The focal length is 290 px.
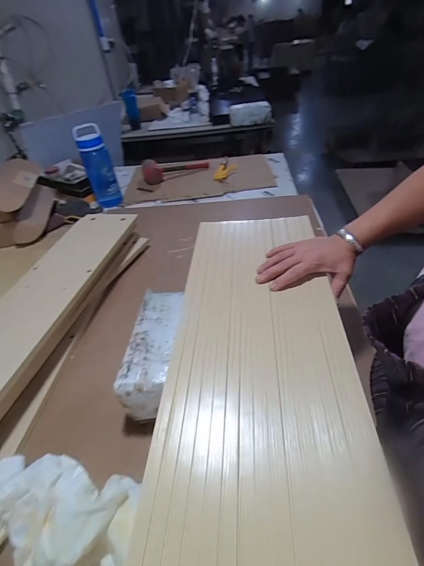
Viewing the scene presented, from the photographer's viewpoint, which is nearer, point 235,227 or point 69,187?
point 235,227

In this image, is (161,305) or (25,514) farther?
(161,305)

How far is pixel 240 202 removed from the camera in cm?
111.4

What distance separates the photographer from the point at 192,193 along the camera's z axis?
1.242 metres

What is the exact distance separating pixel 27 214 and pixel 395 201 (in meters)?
1.054

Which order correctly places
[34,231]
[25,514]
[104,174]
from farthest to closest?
[104,174], [34,231], [25,514]

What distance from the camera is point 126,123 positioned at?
95.19 inches

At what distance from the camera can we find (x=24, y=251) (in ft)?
3.377

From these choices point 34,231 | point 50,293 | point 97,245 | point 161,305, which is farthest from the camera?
point 34,231

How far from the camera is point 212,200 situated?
1.175 meters

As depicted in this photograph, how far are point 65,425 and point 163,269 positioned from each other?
0.437m

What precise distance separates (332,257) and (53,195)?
1.252 m

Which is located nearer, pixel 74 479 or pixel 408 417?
pixel 408 417

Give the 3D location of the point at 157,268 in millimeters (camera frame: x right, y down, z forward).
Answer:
(-154, -41, 828)

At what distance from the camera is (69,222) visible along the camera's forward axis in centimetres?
109.1

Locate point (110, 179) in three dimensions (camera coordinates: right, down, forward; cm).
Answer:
(-41.1, -41.9, 118.6)

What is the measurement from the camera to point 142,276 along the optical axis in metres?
0.793

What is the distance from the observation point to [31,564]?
0.342 metres

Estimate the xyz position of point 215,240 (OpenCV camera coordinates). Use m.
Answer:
(0.007, -0.093, 0.643)

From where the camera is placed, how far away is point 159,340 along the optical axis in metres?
0.493

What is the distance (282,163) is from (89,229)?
101.0cm

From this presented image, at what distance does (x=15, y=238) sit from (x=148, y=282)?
22.58 inches

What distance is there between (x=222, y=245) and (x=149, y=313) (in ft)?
0.715
